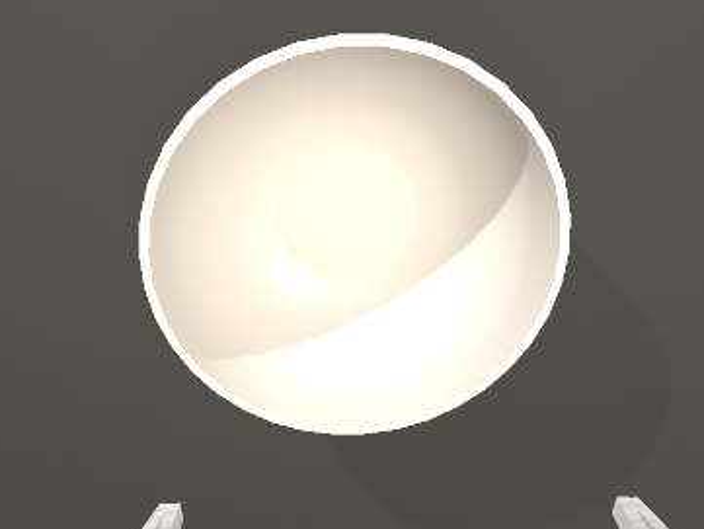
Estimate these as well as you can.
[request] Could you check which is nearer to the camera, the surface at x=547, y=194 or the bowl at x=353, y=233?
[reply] the surface at x=547, y=194
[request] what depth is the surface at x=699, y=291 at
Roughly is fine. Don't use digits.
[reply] twenty-eight centimetres
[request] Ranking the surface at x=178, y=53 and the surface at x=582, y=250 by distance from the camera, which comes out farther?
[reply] the surface at x=582, y=250
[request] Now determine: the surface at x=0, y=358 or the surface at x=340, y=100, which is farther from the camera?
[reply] the surface at x=0, y=358
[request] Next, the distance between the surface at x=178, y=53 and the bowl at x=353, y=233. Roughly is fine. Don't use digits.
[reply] nine centimetres
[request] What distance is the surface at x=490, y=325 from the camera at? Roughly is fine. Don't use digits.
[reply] twenty-four centimetres
